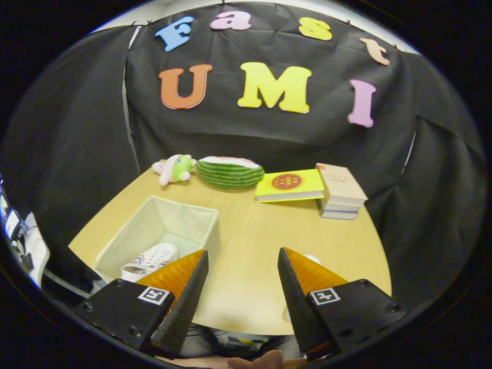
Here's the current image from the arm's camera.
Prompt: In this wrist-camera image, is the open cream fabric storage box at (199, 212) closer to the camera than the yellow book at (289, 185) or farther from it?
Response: closer

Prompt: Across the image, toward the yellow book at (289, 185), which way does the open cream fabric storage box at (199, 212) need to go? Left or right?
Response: right

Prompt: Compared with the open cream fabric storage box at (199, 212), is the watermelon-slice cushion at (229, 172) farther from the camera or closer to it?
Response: farther

